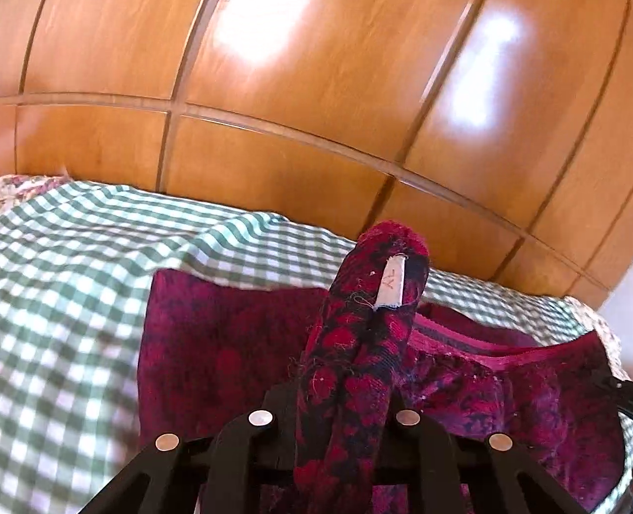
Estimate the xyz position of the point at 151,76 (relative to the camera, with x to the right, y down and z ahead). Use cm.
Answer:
(-27.0, -30.0, 37.7)

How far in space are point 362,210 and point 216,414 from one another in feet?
1.514

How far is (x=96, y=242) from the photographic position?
0.286 m

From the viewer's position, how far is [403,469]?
0.058 metres

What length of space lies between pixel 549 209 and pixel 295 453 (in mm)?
774

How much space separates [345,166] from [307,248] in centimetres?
17.2

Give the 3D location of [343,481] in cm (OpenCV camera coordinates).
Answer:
(0.5, 5.2, 5.6)

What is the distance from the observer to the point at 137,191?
1.439 feet

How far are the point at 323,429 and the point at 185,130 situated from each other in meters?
0.504

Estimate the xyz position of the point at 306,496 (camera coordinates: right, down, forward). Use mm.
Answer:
(-3, 57, 57)

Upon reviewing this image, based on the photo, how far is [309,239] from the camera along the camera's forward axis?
1.560 ft

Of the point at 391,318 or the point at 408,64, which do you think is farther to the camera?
the point at 408,64

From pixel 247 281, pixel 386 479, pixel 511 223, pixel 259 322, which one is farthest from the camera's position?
pixel 511 223

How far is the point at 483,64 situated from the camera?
15.69 inches

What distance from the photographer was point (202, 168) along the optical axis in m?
0.483

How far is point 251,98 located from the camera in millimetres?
429

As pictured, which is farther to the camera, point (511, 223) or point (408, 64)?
point (511, 223)

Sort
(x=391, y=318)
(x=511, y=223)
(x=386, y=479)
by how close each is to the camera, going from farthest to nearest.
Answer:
(x=511, y=223) > (x=391, y=318) > (x=386, y=479)

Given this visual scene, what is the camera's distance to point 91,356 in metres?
0.191

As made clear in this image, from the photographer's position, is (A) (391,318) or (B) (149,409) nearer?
(A) (391,318)

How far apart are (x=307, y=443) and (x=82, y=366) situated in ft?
0.738

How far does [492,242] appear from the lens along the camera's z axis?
2.021 feet

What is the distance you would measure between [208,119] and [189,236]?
217mm
